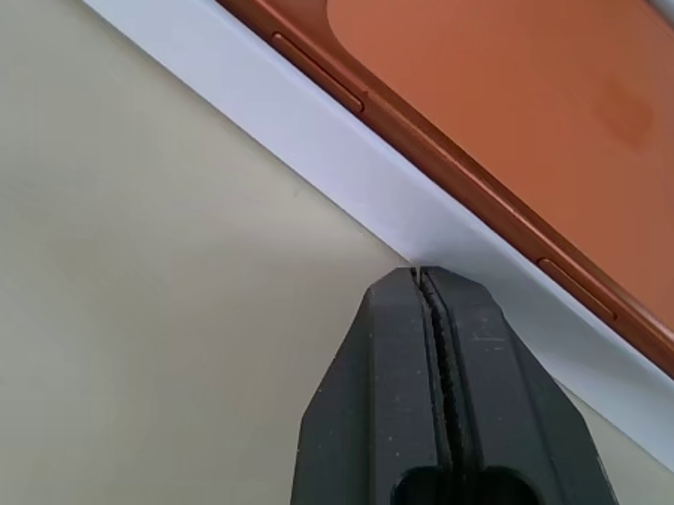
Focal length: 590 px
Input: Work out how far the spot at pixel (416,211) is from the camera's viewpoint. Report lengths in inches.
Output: The depth is 3.6 inches.
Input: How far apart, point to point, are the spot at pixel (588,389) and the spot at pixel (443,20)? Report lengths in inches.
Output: It comes to 2.7 inches.
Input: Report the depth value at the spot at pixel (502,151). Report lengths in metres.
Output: I'd estimate 0.089 metres.
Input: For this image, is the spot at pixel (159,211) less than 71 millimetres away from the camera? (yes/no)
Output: No
